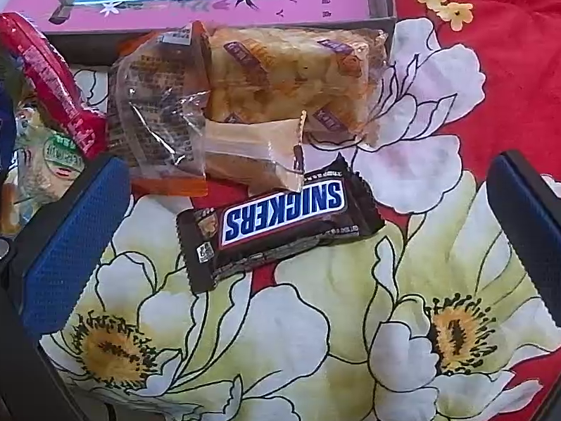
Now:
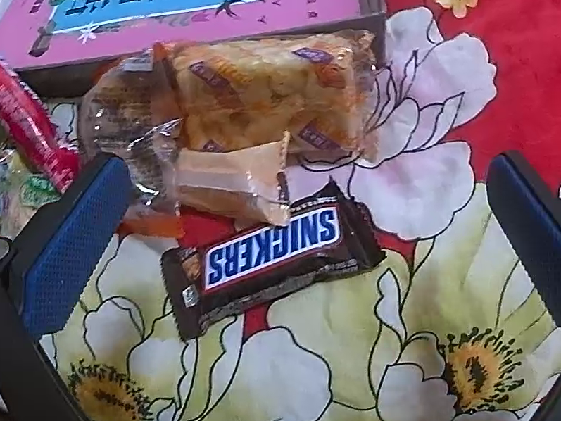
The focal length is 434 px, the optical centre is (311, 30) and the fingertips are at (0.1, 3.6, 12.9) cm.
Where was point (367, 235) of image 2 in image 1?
[368, 206]
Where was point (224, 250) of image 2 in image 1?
[241, 211]
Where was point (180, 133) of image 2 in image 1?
[206, 105]
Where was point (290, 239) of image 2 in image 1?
[302, 204]
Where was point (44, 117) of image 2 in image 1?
[71, 80]
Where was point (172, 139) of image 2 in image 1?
[199, 109]
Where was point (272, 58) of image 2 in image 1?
[299, 45]
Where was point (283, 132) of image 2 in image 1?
[300, 111]
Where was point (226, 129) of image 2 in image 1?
[248, 105]
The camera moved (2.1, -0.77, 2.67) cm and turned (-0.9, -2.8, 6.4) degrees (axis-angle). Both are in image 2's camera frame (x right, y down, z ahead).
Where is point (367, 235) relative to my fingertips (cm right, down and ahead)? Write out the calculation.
In image 1: (368, 206)
Lens distortion: too large to triangulate
Depth ≈ 15.1 cm
Right of the camera ≈ 2.1 cm
Down from the camera ≈ 7.8 cm
Offset = (right, down, depth) - fingertips = (2.1, 7.8, 15.1) - (0.1, 3.6, 12.9) = (2.0, 4.2, 2.2) cm
Would closing now pinch that exact spot? no
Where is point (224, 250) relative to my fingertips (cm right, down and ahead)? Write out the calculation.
In image 1: (241, 211)
Lens distortion: too large to triangulate
Depth ≈ 15.2 cm
Right of the camera ≈ -3.4 cm
Down from the camera ≈ 8.7 cm
Offset = (right, down, depth) - fingertips = (-3.4, 8.7, 15.2) - (0.1, 3.6, 12.9) = (-3.5, 5.1, 2.3) cm
Would closing now pinch that exact spot? no
